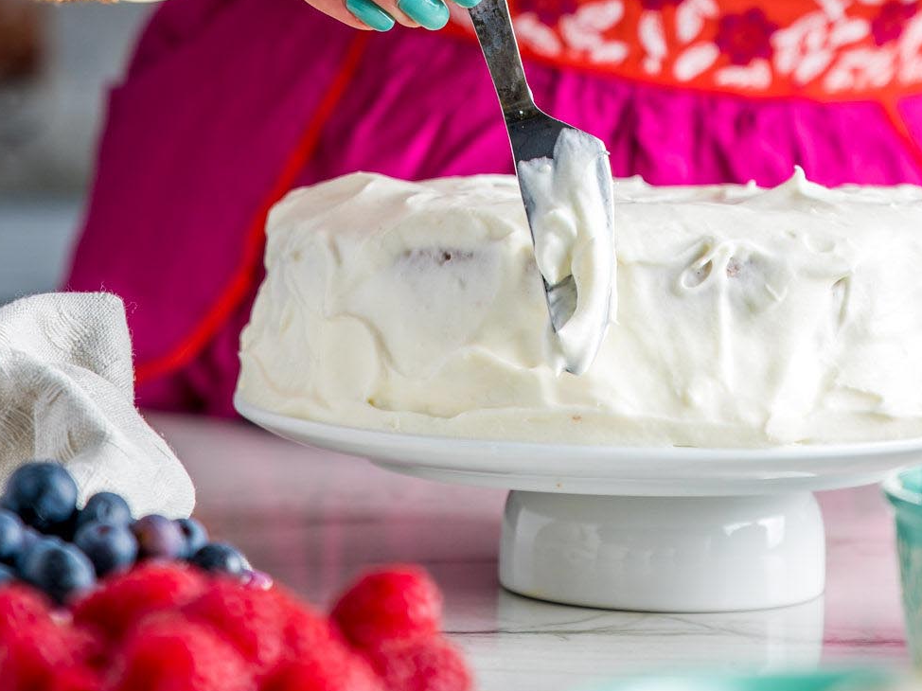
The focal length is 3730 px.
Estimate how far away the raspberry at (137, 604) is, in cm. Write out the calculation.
Edges: (84, 627), (191, 566)
Real span ≈ 2.6 cm
Apparent span = sqrt((191 - 84)^2 + (627 - 566)^2) = 123 px
Distance = focal length * real span / apparent span = 3730 * 2.6 / 123 = 78.8 cm
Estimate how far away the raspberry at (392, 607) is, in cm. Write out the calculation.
Edges: (329, 611), (442, 611)
Real span ≈ 2.4 cm
Apparent span = 442 - 329 = 113 px
Distance = focal length * real span / apparent span = 3730 * 2.4 / 113 = 79.2 cm
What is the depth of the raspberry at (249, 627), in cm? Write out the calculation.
Edges: (210, 579), (305, 655)
Real span ≈ 2.5 cm
Apparent span = sqrt((305 - 210)^2 + (655 - 579)^2) = 122 px
Distance = focal length * real span / apparent span = 3730 * 2.5 / 122 = 76.4 cm
